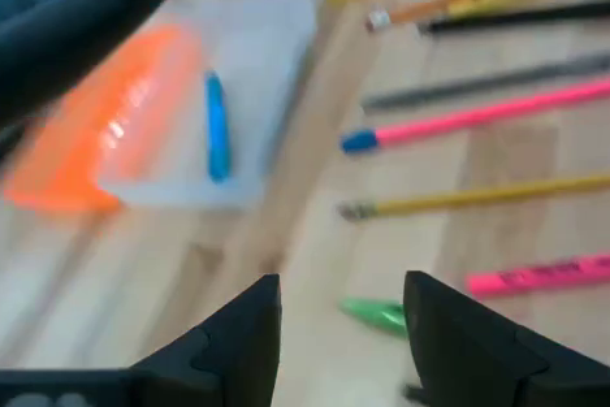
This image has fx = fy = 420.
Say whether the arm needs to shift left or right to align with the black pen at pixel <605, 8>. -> right
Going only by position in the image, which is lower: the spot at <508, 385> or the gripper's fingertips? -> the spot at <508, 385>
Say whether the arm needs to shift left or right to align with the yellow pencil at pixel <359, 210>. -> right
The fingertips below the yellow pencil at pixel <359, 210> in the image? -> yes
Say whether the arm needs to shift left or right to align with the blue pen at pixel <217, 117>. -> left
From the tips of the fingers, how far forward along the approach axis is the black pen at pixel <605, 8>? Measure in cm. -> 19.5 cm
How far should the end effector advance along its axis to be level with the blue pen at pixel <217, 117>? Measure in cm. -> 24.8 cm
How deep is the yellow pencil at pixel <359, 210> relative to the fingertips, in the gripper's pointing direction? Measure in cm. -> 14.5 cm
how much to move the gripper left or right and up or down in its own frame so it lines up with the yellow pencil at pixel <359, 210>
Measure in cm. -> 2.0 cm to the right, then 2.6 cm down
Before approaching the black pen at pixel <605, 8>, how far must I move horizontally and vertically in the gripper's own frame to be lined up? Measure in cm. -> 17.5 cm to the right, then 9.1 cm up
